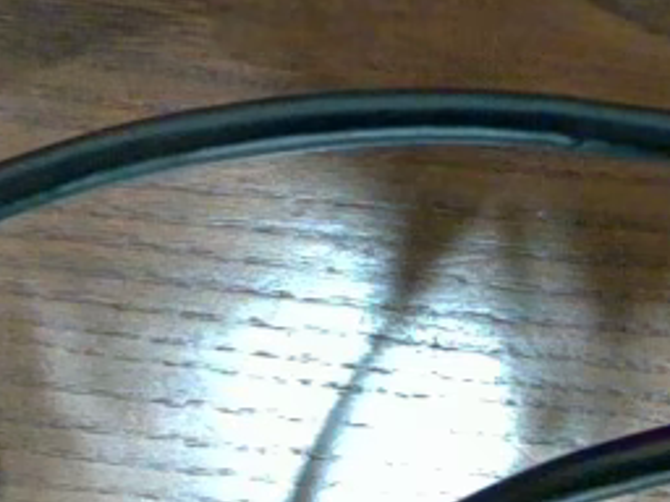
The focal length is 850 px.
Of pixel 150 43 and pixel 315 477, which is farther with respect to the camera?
pixel 315 477

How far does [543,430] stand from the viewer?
97 mm

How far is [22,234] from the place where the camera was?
0.089 meters

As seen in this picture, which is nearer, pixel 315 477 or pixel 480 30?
pixel 480 30

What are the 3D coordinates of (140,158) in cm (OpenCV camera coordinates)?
(-1.9, -0.9, 8.4)

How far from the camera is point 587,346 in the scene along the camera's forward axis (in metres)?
0.093

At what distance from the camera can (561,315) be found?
0.091 metres

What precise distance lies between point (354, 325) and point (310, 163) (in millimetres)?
19

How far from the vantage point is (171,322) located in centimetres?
9.3

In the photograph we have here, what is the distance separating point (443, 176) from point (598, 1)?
22 mm

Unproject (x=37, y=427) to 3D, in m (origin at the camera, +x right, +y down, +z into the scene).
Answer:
(-0.034, 0.020, 0.099)

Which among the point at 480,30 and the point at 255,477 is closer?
the point at 480,30

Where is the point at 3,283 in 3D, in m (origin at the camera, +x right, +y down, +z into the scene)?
(-0.035, 0.003, 0.091)

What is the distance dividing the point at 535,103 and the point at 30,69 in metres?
0.048

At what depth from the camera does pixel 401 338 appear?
93 millimetres

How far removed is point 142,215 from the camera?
0.288 feet

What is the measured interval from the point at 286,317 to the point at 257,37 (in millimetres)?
30

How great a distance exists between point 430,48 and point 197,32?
0.022 meters

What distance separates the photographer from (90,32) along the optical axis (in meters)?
0.080

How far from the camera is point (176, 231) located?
8.8 centimetres
